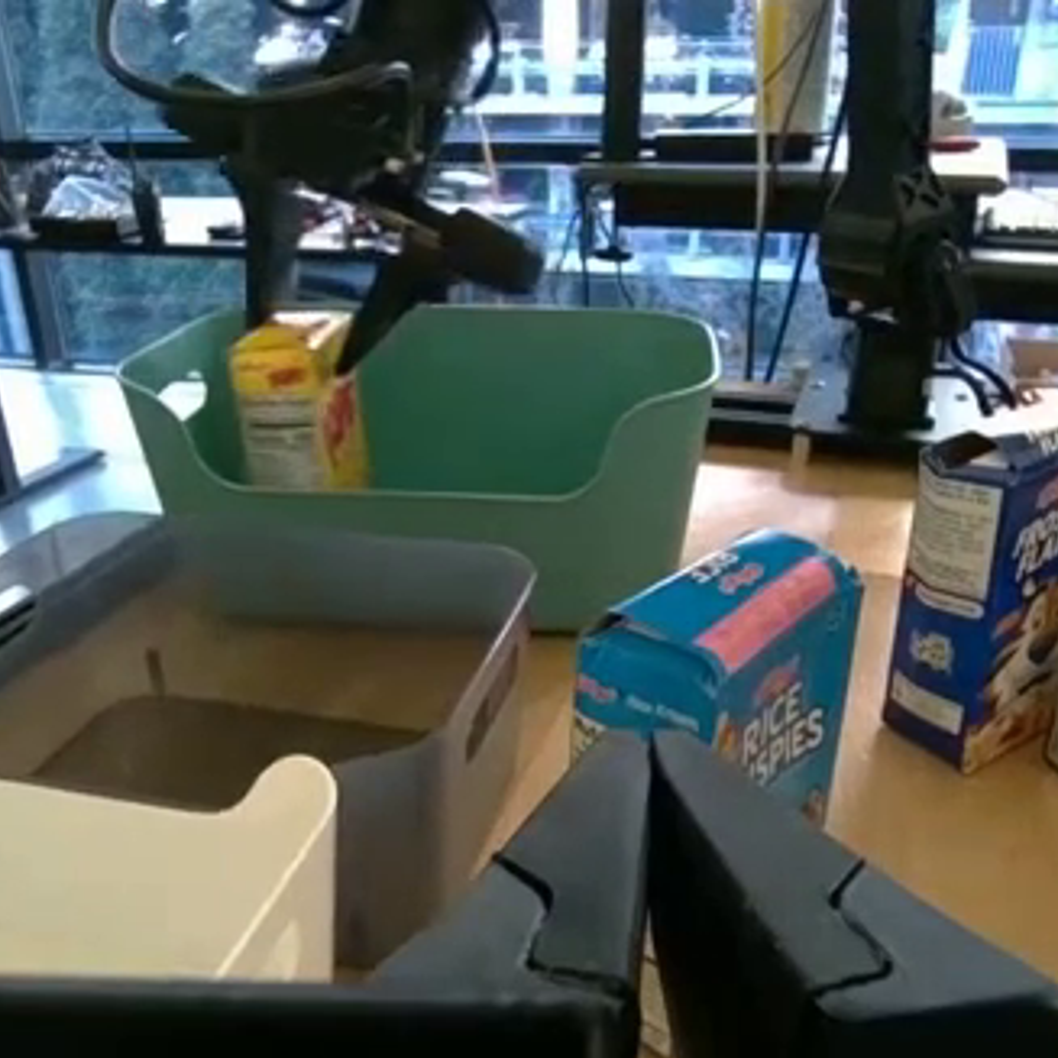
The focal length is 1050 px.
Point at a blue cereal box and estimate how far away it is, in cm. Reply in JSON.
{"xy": [1024, 480], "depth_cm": 34.9}
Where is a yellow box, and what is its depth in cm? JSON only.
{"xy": [296, 402], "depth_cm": 49.7}
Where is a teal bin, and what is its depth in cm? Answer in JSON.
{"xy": [535, 406], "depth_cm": 60.0}
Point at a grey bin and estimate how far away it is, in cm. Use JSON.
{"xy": [160, 651], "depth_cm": 44.5}
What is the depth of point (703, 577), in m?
0.255
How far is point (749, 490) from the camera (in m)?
0.671
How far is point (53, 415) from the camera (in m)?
3.459
